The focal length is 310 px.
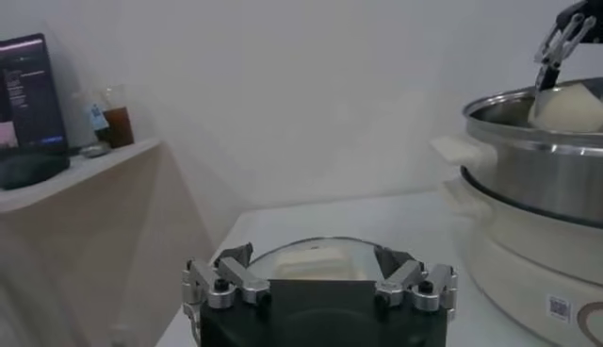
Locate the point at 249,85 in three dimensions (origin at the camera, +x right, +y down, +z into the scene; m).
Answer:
(-0.112, -0.186, 0.644)

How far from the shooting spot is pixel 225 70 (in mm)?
642

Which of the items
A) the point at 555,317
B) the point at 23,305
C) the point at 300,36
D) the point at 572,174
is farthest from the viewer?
the point at 23,305

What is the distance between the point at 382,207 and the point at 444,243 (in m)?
0.155

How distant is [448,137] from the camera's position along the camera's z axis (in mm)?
352

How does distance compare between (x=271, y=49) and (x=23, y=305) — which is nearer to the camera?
(x=271, y=49)

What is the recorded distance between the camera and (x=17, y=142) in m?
0.709

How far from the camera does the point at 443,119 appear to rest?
2.000 ft

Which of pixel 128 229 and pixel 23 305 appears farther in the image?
pixel 23 305

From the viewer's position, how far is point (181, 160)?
28.35 inches

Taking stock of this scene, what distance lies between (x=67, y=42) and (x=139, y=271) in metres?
0.584

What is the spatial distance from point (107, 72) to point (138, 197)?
0.977ft

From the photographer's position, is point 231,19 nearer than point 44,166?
No

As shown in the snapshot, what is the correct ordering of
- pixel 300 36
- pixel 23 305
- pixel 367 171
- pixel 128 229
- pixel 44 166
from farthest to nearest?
pixel 23 305, pixel 128 229, pixel 367 171, pixel 300 36, pixel 44 166

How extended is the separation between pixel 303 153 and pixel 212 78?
248 millimetres

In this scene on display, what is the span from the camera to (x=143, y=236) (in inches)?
31.75

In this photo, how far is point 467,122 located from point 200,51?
532 millimetres

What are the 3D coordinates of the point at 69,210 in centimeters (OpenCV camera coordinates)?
(-62.1, 9.5, 81.4)

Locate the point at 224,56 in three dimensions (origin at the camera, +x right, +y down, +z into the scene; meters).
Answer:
(-0.161, -0.243, 0.633)

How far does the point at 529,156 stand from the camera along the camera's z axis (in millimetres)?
261

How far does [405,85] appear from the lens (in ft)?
1.971

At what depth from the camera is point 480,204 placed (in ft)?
1.058

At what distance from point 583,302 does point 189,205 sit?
0.714 meters
